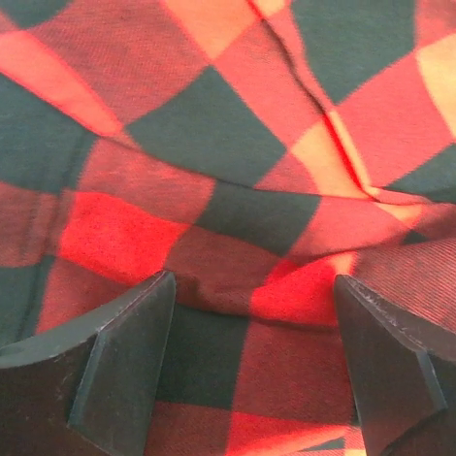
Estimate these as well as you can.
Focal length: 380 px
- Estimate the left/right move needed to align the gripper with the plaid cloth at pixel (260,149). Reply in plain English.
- About 0.3cm to the right, I think.
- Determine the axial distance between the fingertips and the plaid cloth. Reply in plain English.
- 3.4cm or so.
